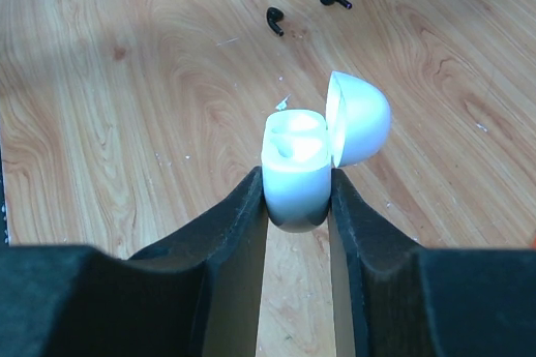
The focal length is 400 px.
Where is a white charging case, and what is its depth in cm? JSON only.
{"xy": [304, 143], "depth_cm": 11.8}
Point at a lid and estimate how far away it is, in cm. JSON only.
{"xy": [357, 117], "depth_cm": 11.2}
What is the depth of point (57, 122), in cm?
34.3
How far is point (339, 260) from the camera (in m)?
0.085
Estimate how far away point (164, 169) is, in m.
0.312
